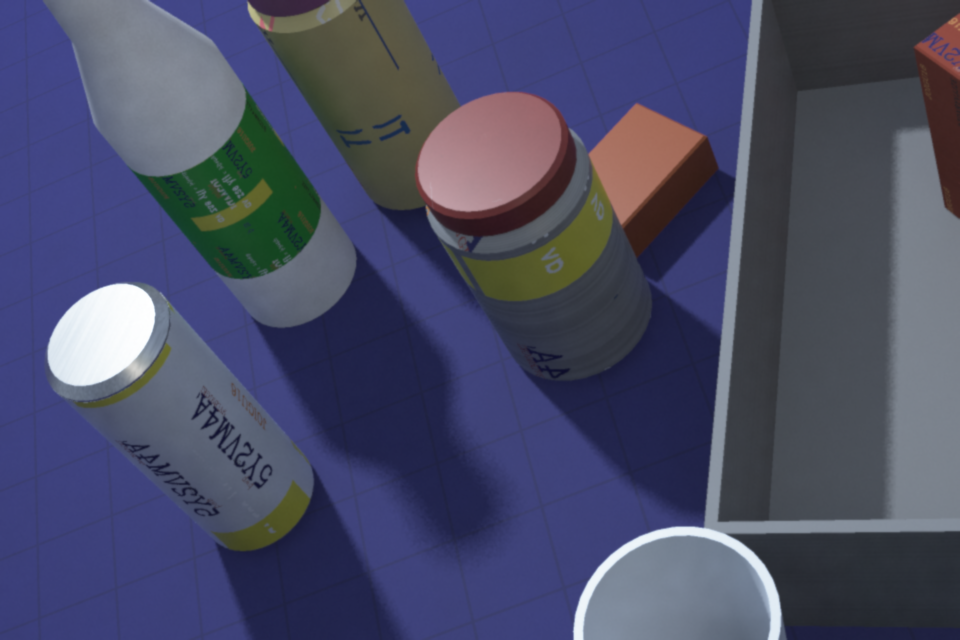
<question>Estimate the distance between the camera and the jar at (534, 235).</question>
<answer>0.579 metres</answer>
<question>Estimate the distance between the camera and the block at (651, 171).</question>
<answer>0.677 metres</answer>
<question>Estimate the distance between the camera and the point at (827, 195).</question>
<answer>0.663 metres</answer>
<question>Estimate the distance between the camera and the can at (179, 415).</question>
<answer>0.588 metres</answer>
